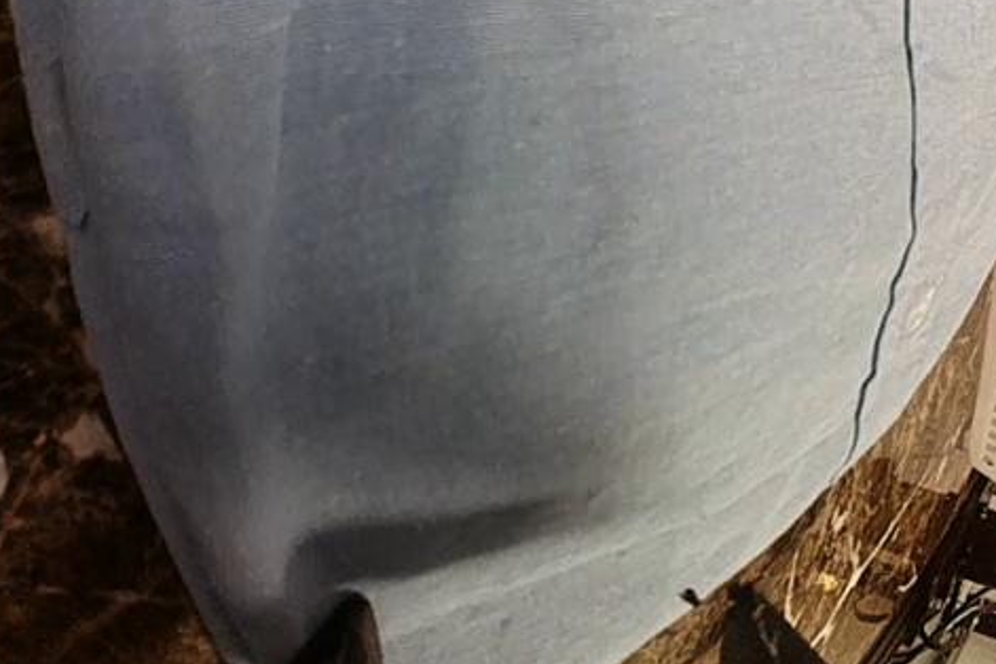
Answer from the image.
**Question:** I'm trying to aim at the cloth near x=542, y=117 — tell me the sideways and up/down shift. [mm]
**Answer:** 2 to the left, 64 up

**Question:** gripper pushed 15 mm where it points... still short of the cloth? Yes or no?
**Answer:** Yes.

